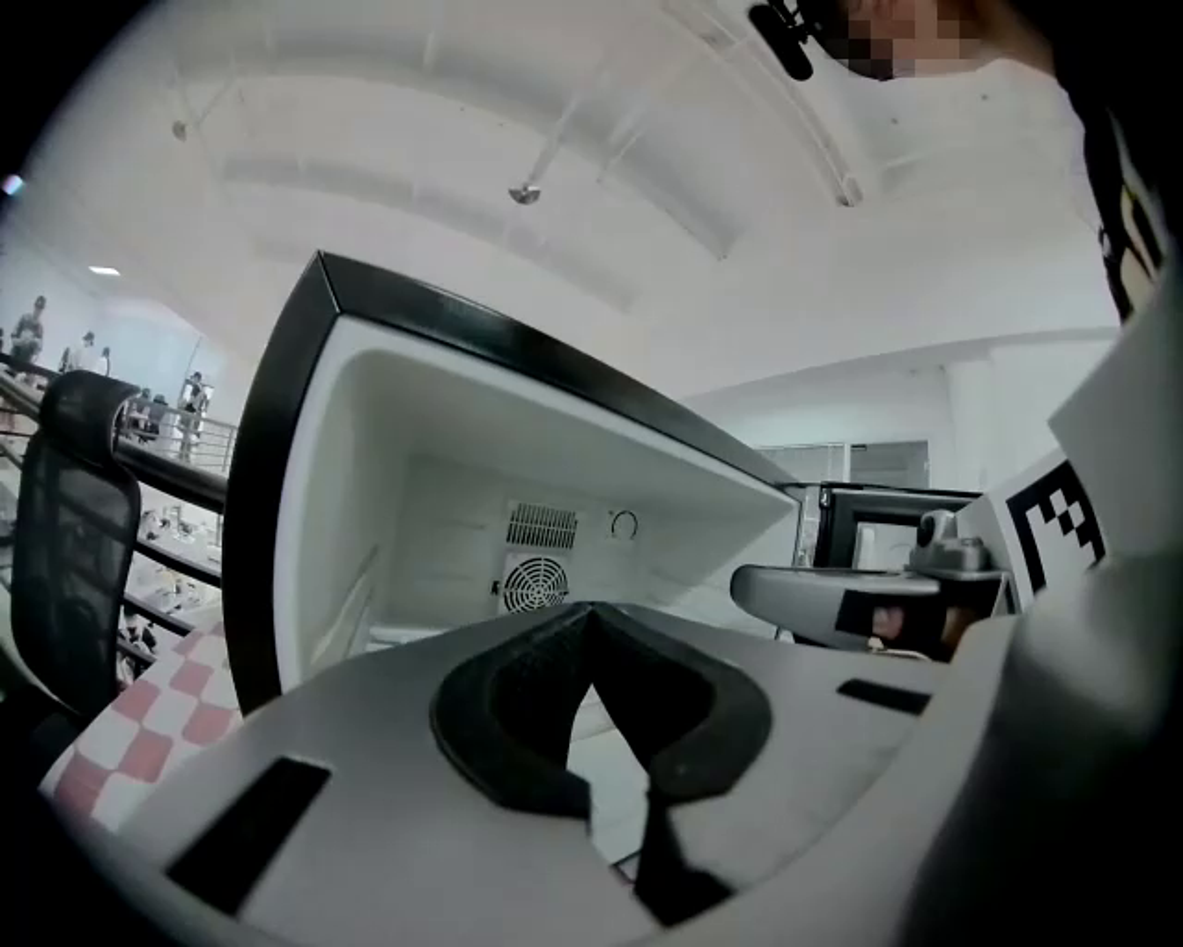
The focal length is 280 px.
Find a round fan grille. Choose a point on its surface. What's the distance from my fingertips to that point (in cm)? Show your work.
Where the fingertips would meet: at (610, 598), depth ≈ 11.0 cm
Round fan grille: at (538, 583), depth ≈ 30.0 cm
Ahead = object depth − fingertip depth = 30.0 − 11.0 = 19.0 cm
Right of the fingertips ≈ -6.7 cm
Down from the fingertips ≈ 7.6 cm
Total distance = √(ahead² + right² + down²) = √(19.0² + (-6.7)² + 7.6²) = 21.5 cm
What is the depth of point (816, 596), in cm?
9.8
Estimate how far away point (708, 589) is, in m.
0.308
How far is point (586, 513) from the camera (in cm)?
35.0
